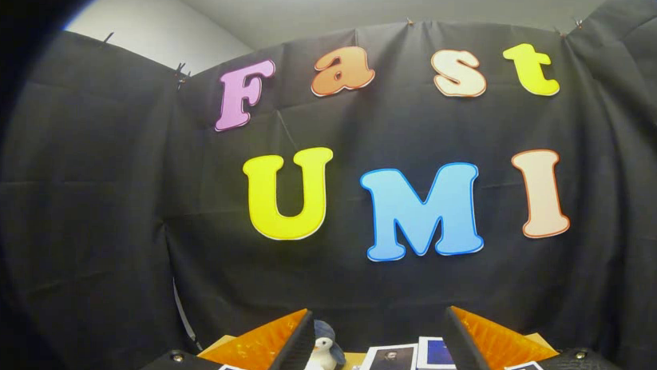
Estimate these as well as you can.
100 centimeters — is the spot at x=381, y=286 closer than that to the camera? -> Yes
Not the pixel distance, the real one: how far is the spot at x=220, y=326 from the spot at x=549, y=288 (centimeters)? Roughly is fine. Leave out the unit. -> 129
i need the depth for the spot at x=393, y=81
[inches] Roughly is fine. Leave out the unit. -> 33
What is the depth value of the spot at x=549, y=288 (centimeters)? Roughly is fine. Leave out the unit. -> 54
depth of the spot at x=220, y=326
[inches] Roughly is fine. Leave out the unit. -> 36
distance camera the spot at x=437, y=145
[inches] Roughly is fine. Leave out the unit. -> 29
